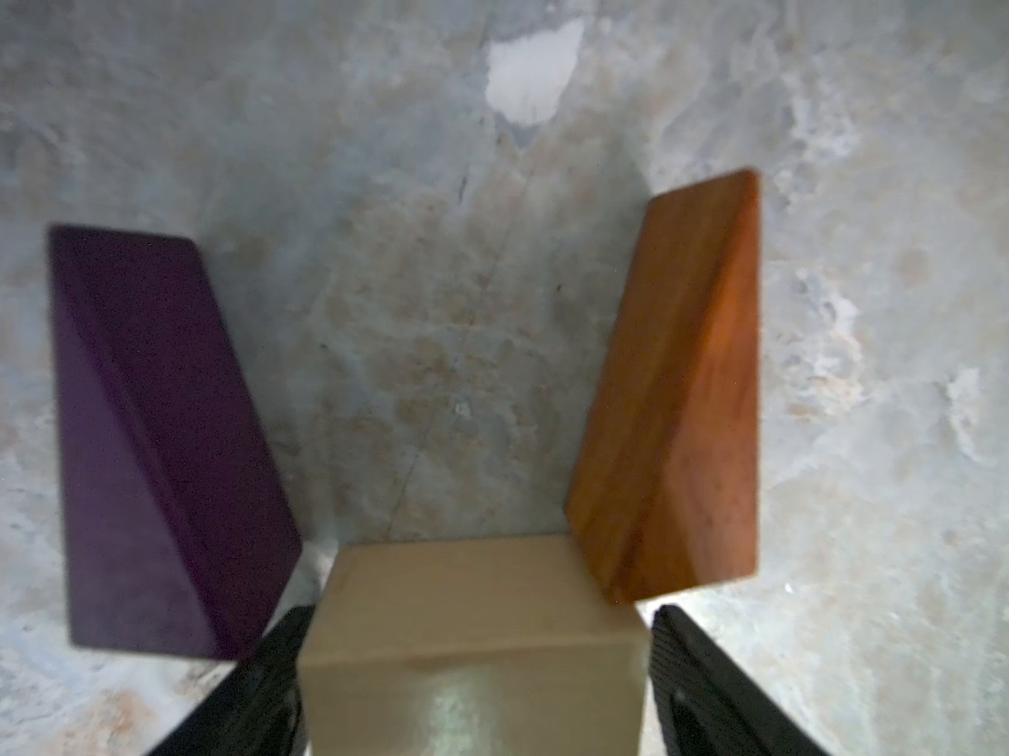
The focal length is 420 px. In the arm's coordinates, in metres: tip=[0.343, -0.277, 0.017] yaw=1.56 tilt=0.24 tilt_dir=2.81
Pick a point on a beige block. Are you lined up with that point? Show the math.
Beige block: pixel (470, 649)
Where the gripper would land: (481, 625)
Offset right in the image: about -0.003 m
Offset up in the image: about 0.016 m (measured parallel to the ground, though from here the point appears below the landing spot)
Image right, in the arm's axes = (cos(yaw), sin(yaw)) = (cos(1.56), sin(1.56)) = (0.011, 1.000)
Image up, in the arm's axes = (-sin(yaw), cos(yaw)) = (-1.000, 0.011)
Move = offset right * image right + offset up * image up = -0.003 * (0.011, 1.000) + 0.016 * (-1.000, 0.011) = (-0.016, -0.003) m
New position = tip + move = (0.343, -0.277) + (-0.016, -0.003) = (0.327, -0.280) m
Length of the move = sqrt((-0.016)^2 + (-0.003)^2) = 0.016 m
Lined up (within 0.02 m)? 0.016 < 0.02, so yes
